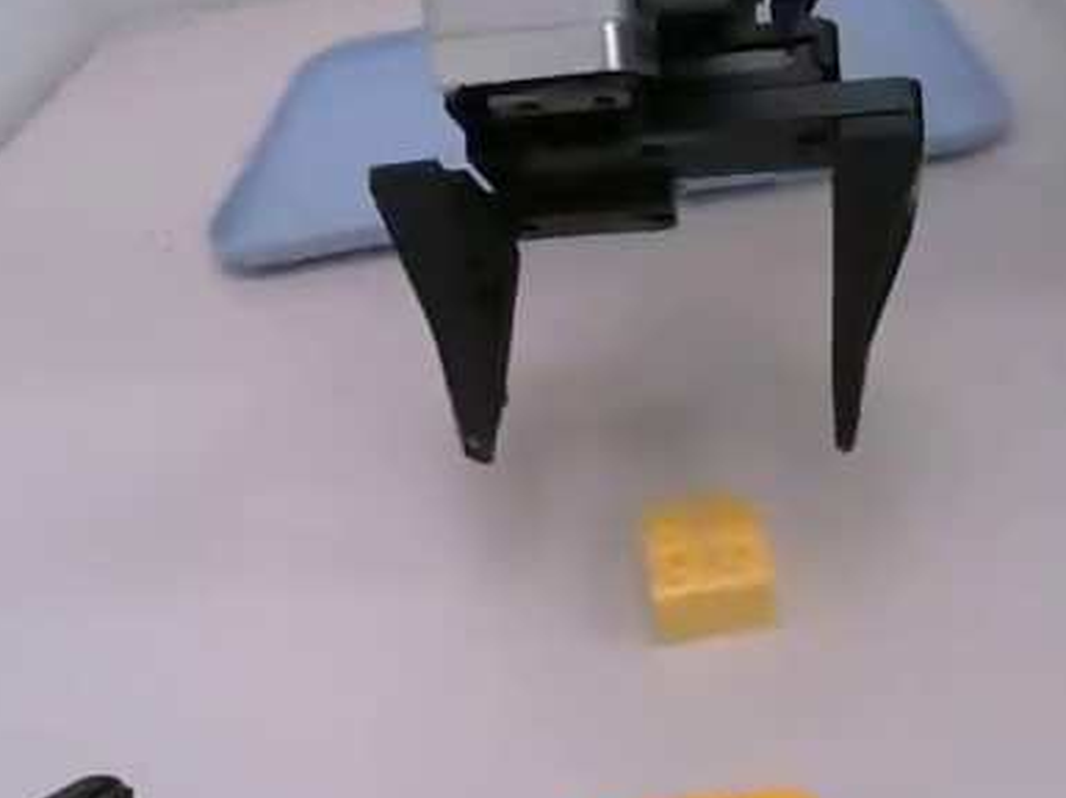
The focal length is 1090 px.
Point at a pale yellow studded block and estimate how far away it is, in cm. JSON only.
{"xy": [707, 555], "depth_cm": 29.7}
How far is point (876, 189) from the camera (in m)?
0.26
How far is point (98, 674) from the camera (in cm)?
32.4
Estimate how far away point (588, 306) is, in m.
0.44
